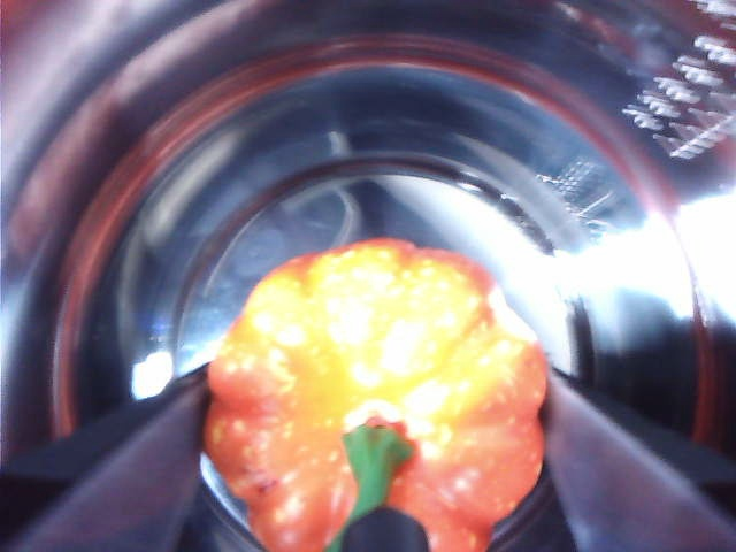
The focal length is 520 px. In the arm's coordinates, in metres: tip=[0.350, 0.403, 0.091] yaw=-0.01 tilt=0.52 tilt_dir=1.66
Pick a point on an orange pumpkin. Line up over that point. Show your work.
Orange pumpkin: pixel (381, 334)
Going straight down, the gripper lands at: (376, 374)
Gap right in the image ≈ 0.002 m
Gap up in the image ≈ 0.009 m
Image right, in the arm's axes = (cos(yaw), sin(yaw)) = (cos(-0.01), sin(-0.01)) = (1.000, -0.010)
Image up, in the arm's axes = (-sin(yaw), cos(yaw)) = (0.010, 1.000)
Move = gap right · image right + gap up · image up = 0.002 · (1.000, -0.010) + 0.009 · (0.010, 1.000) = (0.002, 0.009) m
Goal = tip + move = (0.350, 0.403) + (0.002, 0.009) = (0.352, 0.412) m
Length of the move = √(0.002² + 0.009²) = 0.009 m
Lined up before moving (within 0.02 m)? 0.009 < 0.02, so yes
